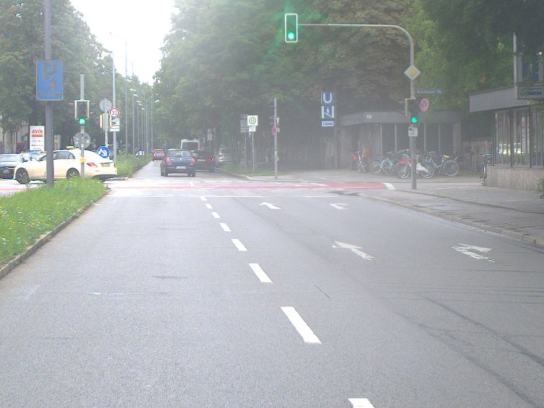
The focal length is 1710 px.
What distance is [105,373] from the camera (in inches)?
450

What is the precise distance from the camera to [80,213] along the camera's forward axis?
107ft

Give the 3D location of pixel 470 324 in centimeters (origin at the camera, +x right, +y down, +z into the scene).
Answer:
(170, 103, 1485)

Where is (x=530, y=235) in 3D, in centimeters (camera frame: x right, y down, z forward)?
(456, 55, 3051)

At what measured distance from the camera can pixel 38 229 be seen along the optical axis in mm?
24278

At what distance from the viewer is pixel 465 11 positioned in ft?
113

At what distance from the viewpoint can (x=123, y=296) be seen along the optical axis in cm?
1736

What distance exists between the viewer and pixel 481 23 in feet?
111

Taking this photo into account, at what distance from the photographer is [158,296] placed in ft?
56.7

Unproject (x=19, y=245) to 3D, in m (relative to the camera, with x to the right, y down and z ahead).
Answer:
(-3.12, 0.51, 21.12)

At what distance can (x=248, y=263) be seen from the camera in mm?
22134

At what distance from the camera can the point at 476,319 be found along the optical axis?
15315 millimetres
